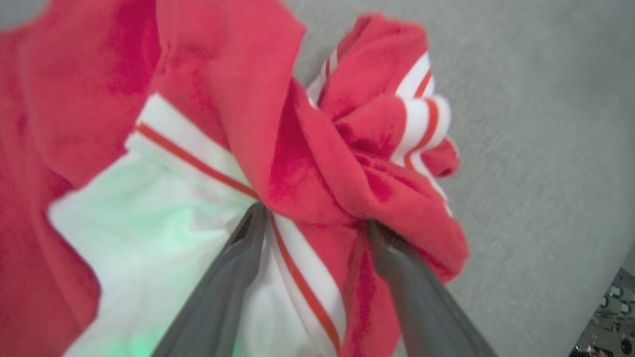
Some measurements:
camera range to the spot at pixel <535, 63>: 7.6 in
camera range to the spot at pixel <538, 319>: 5.9 in
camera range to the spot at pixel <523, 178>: 6.6 in
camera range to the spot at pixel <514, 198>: 6.4 in
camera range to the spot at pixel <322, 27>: 6.5 in
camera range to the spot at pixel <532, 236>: 6.3 in
